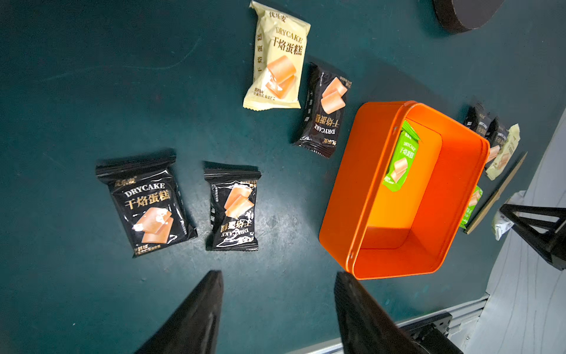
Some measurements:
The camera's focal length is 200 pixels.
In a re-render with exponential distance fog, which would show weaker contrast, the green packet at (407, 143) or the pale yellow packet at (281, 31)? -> The green packet.
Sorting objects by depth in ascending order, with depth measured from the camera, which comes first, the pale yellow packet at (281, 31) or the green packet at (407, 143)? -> The pale yellow packet.
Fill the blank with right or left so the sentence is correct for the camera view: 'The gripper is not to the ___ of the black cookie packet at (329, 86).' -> Right.
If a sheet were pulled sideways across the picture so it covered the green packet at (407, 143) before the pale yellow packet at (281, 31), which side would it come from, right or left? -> Right.
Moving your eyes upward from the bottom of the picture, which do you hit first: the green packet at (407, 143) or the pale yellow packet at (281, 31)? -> The green packet.
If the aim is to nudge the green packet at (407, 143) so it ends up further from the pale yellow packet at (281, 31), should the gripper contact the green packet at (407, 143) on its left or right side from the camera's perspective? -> Left.
